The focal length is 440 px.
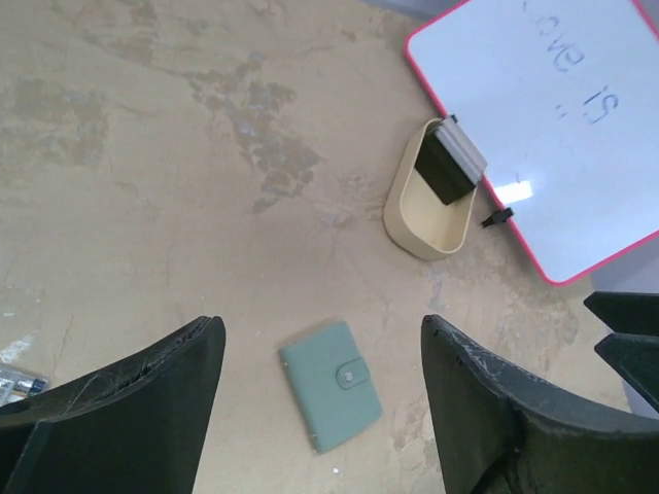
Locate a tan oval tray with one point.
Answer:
(426, 225)

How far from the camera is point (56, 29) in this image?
16.78 inches

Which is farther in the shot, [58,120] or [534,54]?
[534,54]

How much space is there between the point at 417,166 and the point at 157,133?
323mm

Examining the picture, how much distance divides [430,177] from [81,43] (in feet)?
1.370

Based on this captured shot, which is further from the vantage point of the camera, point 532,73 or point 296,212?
point 532,73

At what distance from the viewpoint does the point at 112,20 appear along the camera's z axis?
456 millimetres

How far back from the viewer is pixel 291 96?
1.760 feet

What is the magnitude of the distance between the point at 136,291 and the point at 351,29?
0.461m

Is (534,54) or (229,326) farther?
(534,54)

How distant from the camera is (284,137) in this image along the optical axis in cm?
51.3

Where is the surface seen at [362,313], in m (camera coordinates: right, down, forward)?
(0.038, 0.074, 0.492)

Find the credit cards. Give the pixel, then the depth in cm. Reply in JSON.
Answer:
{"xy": [449, 162], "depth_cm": 56.1}

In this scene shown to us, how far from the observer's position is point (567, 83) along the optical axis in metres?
0.601

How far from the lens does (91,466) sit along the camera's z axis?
7.0cm

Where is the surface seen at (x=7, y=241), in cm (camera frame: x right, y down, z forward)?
(-25.5, -0.4, 35.7)

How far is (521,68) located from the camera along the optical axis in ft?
2.014

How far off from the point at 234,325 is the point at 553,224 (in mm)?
448

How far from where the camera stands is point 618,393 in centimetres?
66.7

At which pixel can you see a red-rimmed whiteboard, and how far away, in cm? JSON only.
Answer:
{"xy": [569, 122], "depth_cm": 59.9}
